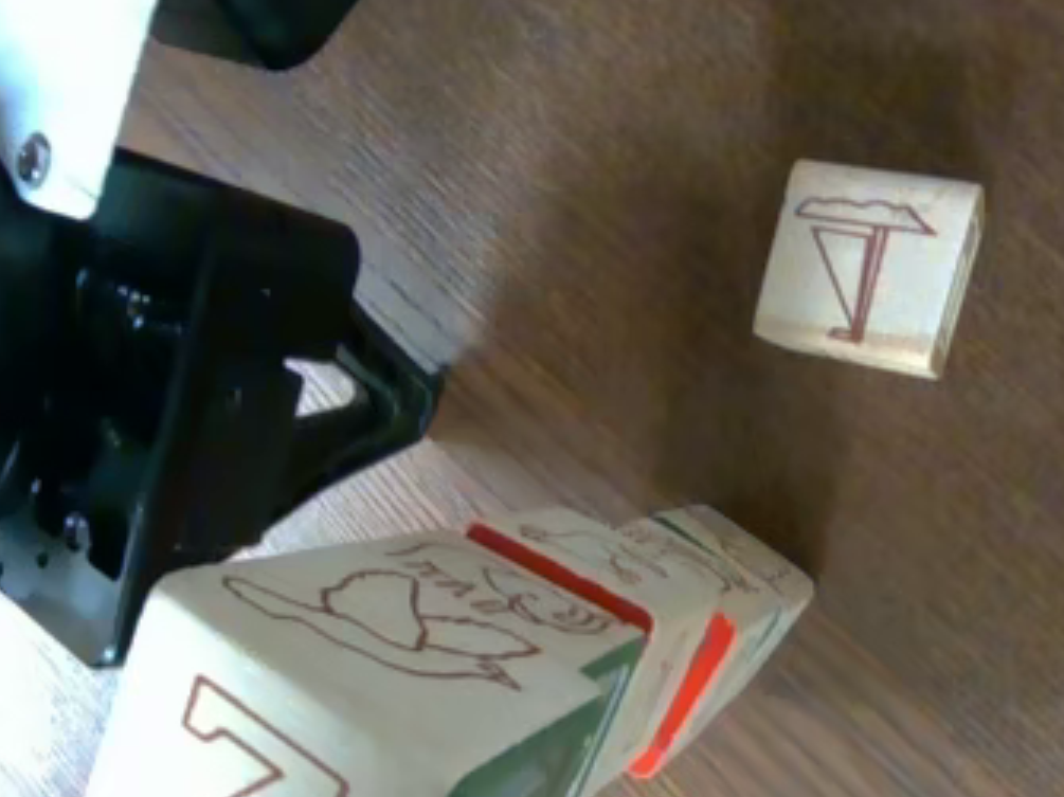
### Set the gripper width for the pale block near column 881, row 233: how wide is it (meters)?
0.032

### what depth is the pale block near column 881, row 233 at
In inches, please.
6.6

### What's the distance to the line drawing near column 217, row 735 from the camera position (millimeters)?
90

